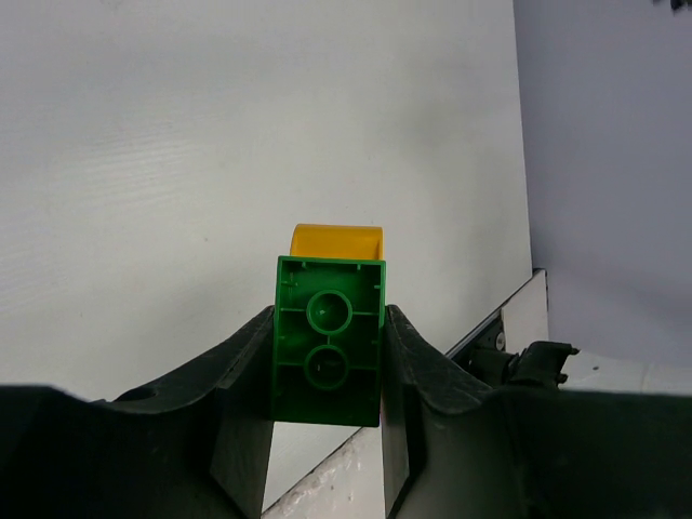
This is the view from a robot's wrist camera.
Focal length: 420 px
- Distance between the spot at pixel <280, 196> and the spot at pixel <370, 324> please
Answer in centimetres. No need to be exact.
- about 27 centimetres
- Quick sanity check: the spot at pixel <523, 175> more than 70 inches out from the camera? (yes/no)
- no
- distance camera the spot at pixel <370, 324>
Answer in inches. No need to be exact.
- about 5 inches
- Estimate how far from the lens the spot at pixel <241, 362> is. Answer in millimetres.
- about 93 millimetres
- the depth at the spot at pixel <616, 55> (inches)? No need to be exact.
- about 25 inches
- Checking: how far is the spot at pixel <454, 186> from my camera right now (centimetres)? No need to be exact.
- about 57 centimetres
